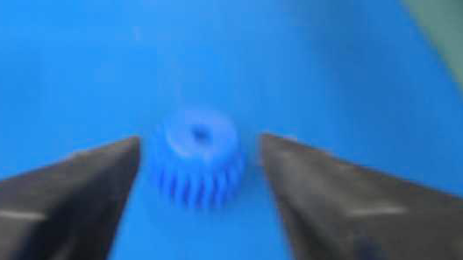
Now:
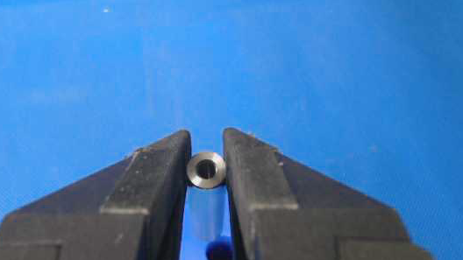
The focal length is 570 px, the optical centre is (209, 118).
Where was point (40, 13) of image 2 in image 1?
[96, 30]
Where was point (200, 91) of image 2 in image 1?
[194, 81]
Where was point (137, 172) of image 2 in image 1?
on the gripper
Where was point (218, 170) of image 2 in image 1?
moved
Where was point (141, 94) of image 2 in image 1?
[157, 78]
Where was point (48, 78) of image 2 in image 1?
[98, 63]
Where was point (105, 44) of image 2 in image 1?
[136, 50]
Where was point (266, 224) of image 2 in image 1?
on the gripper
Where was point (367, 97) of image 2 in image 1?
[301, 96]
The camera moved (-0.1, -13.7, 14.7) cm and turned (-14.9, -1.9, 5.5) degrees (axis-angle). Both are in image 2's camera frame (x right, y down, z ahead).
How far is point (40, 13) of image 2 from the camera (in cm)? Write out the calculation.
Match in image 1: (96, 30)
Lens distortion: small
Corrected for the turn = (96, 30) rotated by (14.9, 1.9, -5.5) degrees = (92, -119)
Disparity in y = -119 − 13 = -132 px
Pixels from centre = -119 − 118 = -237 px
Depth = (focal length × move down − pixels from centre × move ahead) ÷ disparity = (570 × (-13.7) − (-237) × 14.7) ÷ (-132) = (-7809 − (-3483.9)) ÷ (-132) = -4325.1 ÷ (-132) = 32.8 cm
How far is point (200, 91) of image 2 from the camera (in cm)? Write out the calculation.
Match in image 1: (194, 81)
Lens distortion: small
Corrected for the turn = (194, 81) rotated by (14.9, 1.9, -5.5) degrees = (202, -73)
Disparity in y = -73 − 91 = -164 px
Pixels from centre = -73 − 118 = -191 px
Depth = (focal length × move down − pixels from centre × move ahead) ÷ disparity = (570 × (-13.7) − (-191) × 14.7) ÷ (-164) = (-7809 − (-2807.7)) ÷ (-164) = -5001.3 ÷ (-164) = 30.5 cm
